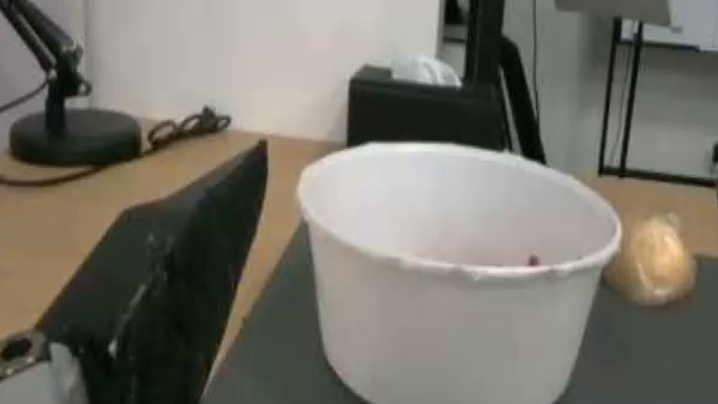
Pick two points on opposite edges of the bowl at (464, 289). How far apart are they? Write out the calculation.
Real size ≈ 18.4 cm
Endpoints: (307, 232), (585, 334)
Size in pixels = √((585 − 307)² + (334 − 232)²) = 296 px
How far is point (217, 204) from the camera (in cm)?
10.3
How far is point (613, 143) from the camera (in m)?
3.184
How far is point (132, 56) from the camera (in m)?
0.878
